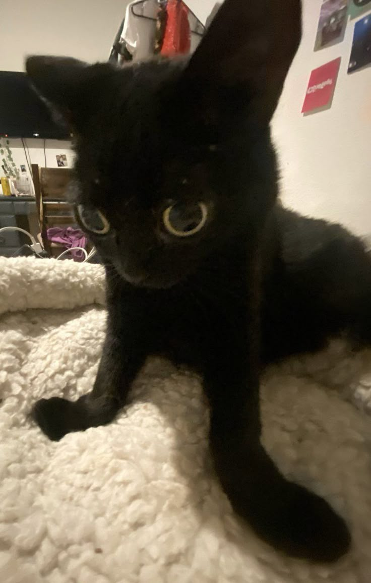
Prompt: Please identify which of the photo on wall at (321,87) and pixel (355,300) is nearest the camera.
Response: I'd say pixel (355,300).

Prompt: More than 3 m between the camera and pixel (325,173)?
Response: No

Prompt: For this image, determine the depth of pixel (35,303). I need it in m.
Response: It's roughly 1.061 m from the lens.

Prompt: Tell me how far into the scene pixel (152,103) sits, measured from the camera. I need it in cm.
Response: 57.6 cm or so.

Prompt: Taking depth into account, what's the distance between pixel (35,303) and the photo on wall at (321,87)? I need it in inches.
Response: About 32.5 in, straight-line.

